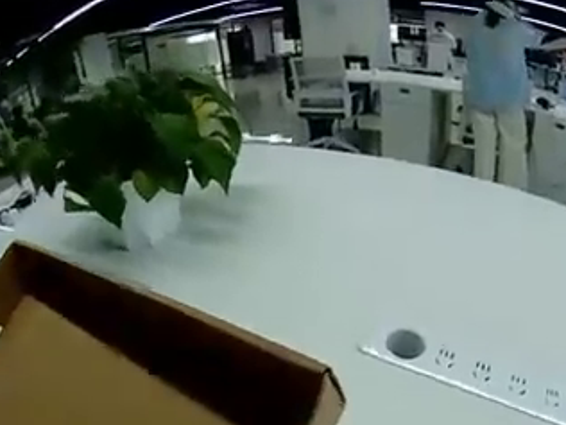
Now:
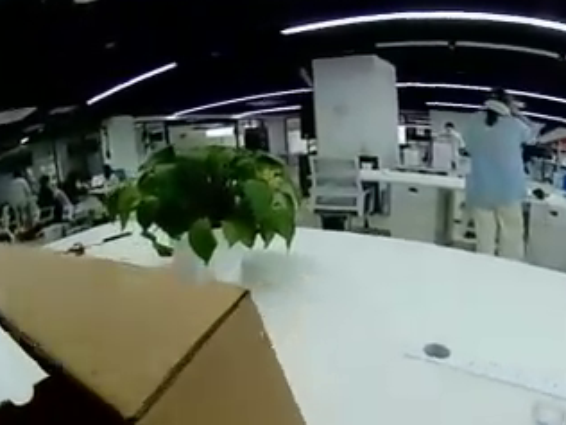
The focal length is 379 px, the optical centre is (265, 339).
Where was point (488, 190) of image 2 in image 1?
[488, 97]
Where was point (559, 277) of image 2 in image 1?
[564, 215]
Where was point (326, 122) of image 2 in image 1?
[312, 23]
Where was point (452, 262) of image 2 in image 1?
[438, 191]
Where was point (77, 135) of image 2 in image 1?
[50, 60]
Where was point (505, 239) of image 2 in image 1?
[507, 147]
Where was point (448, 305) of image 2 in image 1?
[430, 260]
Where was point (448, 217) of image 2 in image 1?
[445, 119]
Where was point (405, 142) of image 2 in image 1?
[398, 41]
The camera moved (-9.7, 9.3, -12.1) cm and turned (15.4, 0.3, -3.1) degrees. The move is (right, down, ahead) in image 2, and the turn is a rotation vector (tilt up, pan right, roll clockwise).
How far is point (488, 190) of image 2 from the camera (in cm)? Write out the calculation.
Same point in image 1: (488, 97)
Lens distortion: too large to triangulate
Depth ~ 206.5 cm
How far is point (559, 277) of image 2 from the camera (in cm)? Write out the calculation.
Same point in image 1: (564, 215)
Lens distortion: too large to triangulate
Depth ~ 72.1 cm
